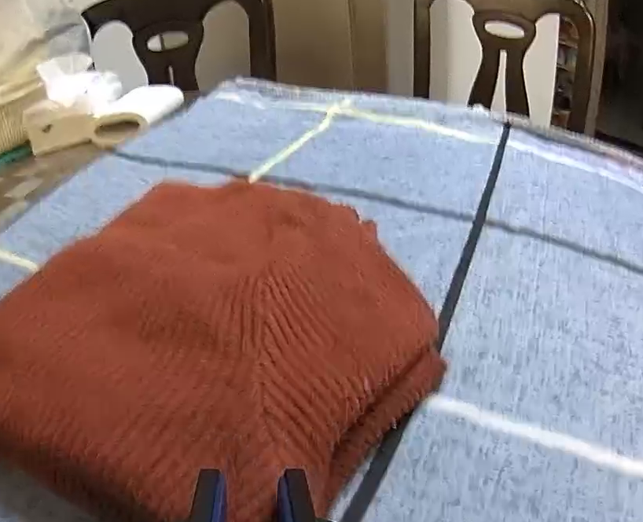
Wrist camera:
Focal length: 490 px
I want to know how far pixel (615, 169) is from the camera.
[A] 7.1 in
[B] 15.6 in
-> B
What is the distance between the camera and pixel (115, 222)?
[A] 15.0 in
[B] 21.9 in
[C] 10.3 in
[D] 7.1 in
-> C
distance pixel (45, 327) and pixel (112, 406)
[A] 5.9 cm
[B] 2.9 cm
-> A
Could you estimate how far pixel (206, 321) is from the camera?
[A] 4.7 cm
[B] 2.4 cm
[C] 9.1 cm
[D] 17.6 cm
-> D
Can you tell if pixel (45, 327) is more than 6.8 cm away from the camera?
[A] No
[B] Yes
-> B
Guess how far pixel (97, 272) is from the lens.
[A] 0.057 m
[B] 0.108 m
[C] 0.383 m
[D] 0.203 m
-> D
